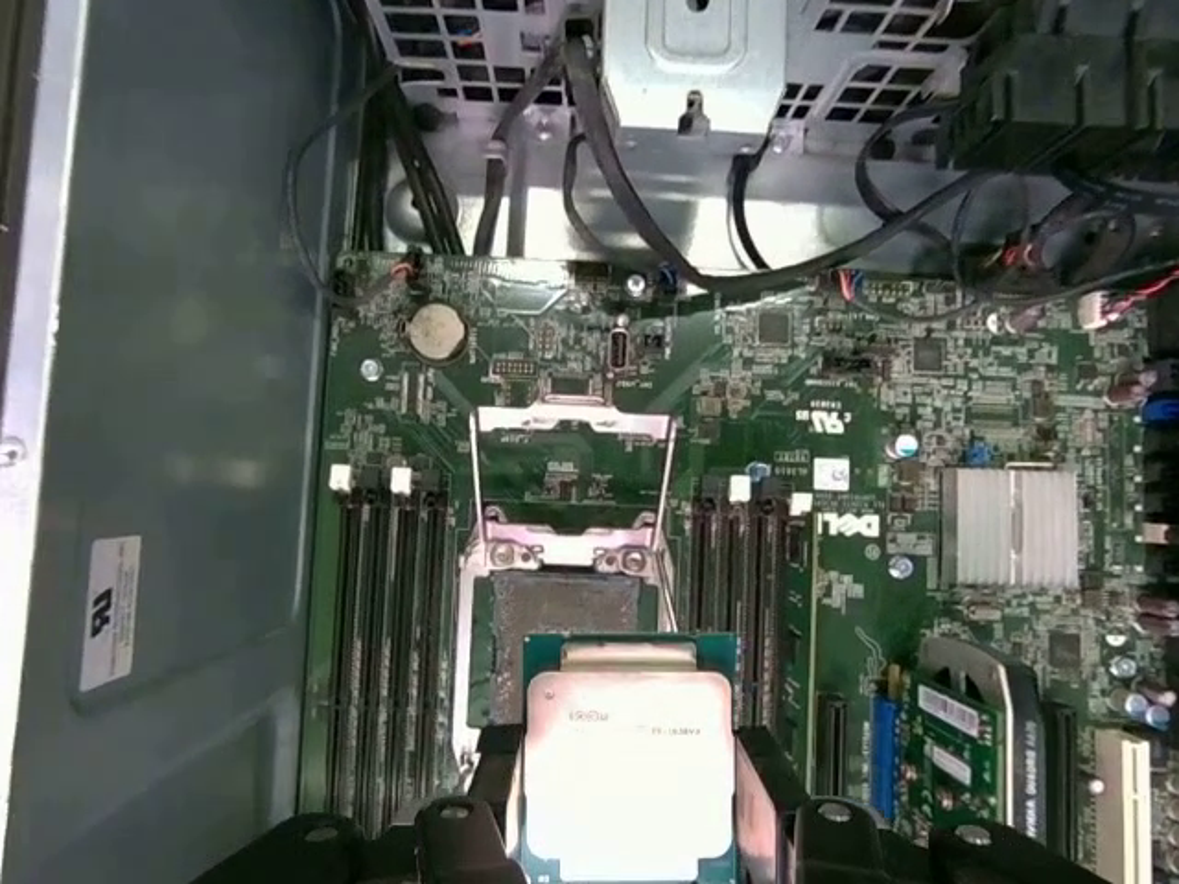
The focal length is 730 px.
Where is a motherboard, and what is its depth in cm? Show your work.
Location: (887, 501)
Opposite edges: (313, 535), (1134, 592)
Span in pixels = √((1134 - 313)² + (592 - 535)²) = 823 px
Actual span ≈ 29.8 cm
Distance from the camera = focal length × actual span / span in pixels = 730 × 29.8 / 823 = 26.4 cm
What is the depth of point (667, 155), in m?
0.288
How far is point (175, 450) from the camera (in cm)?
16.8
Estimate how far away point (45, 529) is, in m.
0.116
